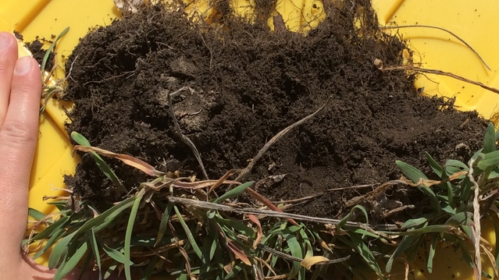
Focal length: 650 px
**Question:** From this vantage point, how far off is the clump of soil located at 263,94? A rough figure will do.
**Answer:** Looking through the camera, the clump of soil located at 263,94 is about 37 centimetres away.

